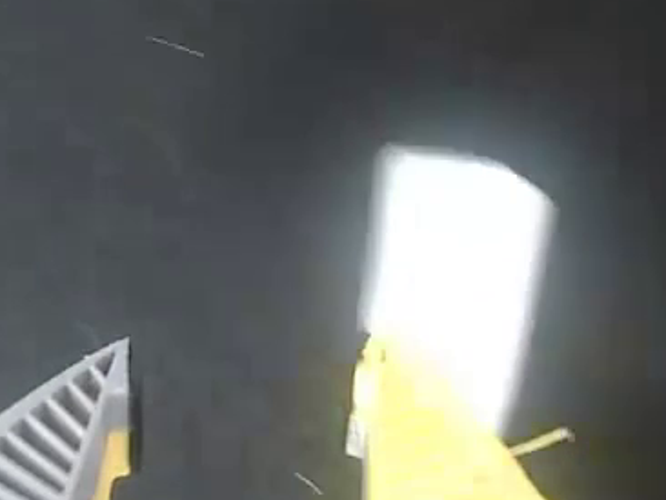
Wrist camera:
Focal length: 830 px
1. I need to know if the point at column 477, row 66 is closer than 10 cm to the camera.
no
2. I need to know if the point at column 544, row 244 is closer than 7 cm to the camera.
no
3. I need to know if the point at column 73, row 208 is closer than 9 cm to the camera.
no
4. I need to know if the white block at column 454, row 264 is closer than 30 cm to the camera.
yes
